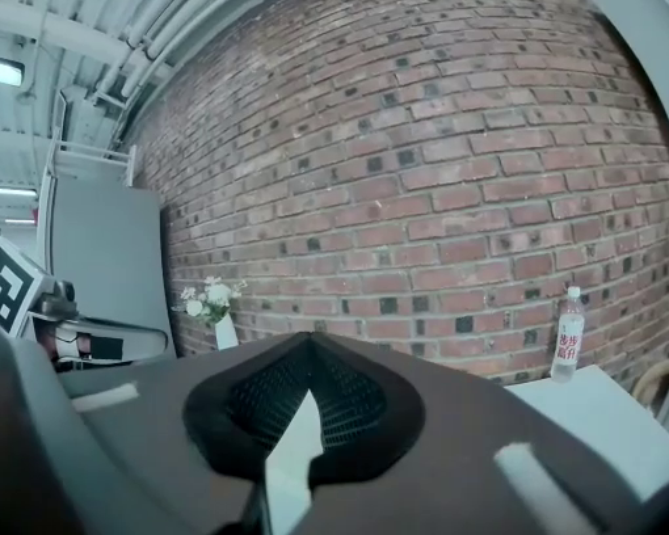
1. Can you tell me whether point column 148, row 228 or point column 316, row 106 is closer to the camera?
Point column 316, row 106.
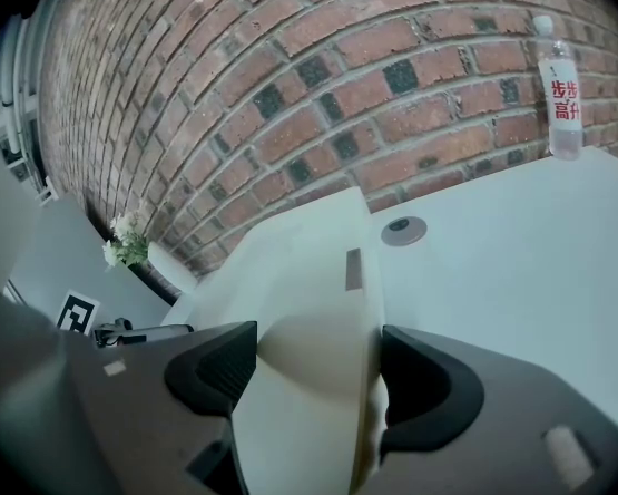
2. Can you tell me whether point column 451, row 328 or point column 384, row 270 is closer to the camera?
Point column 451, row 328.
